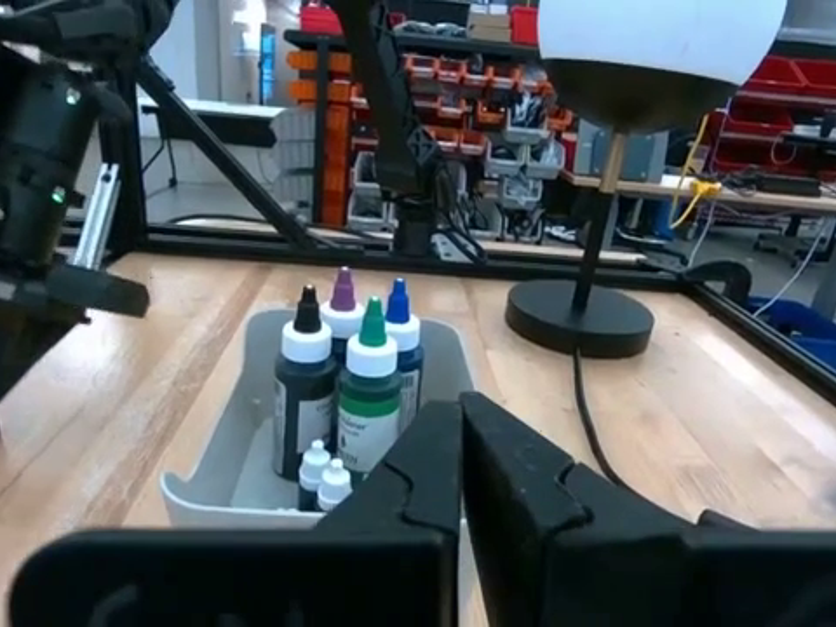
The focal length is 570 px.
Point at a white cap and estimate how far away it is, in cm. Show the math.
Position in the image: (317, 458)
Edge pixels: (303, 486), (322, 443)
Span in the image = √((322 − 303)² + (486 − 443)²) = 47 px
Physical span ≈ 2.5 cm
Distance = focal length × physical span ÷ span in the image = 570 × 2.5 ÷ 47 = 30.3 cm
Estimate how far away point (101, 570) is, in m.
0.035
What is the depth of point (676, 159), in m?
2.330
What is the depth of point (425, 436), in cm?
8.3
